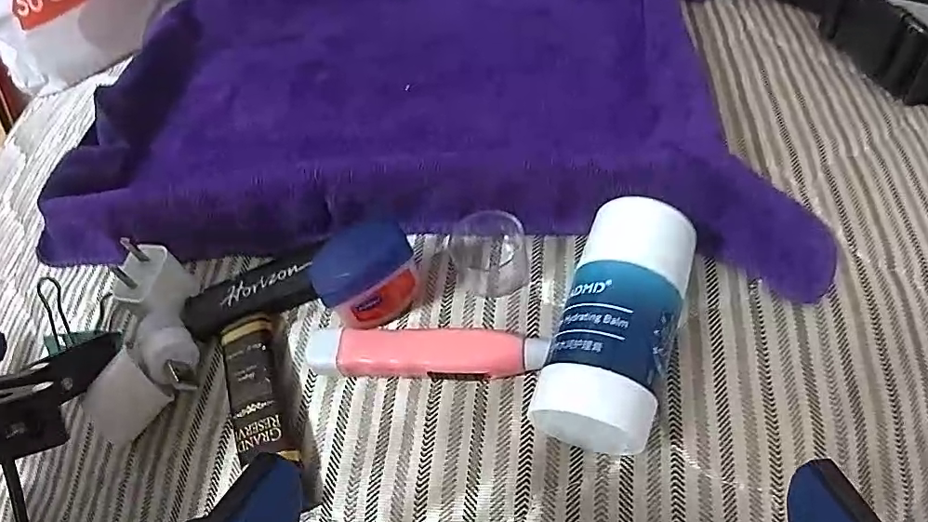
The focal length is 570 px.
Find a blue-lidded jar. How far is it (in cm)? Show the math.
Location: (364, 276)
Edge pixels: (316, 296), (414, 258)
Size in the image = sqrt((414 - 316)^2 + (296 - 258)^2) = 105 px
Real size: about 3.5 cm
Distance from the camera = focal length * real size / size in the image = 570 * 3.5 / 105 = 19.0 cm
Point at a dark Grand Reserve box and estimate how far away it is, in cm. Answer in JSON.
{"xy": [258, 394], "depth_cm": 17.8}
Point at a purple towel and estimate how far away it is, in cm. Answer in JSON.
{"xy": [422, 110], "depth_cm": 25.8}
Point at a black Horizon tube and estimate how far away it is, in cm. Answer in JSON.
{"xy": [251, 291], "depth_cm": 20.1}
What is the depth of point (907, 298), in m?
0.192
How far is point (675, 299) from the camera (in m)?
0.168
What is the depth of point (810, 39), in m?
0.287
